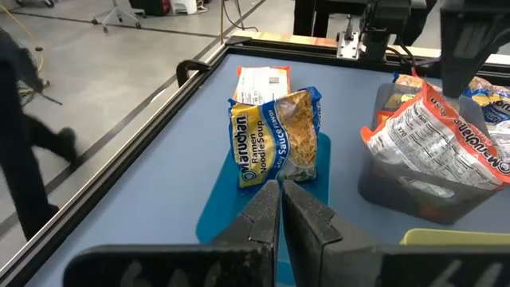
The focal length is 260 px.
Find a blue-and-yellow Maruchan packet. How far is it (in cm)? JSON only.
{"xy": [275, 127], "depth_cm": 31.7}
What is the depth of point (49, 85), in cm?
227.3
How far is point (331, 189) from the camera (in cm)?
36.3
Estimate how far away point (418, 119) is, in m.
0.274
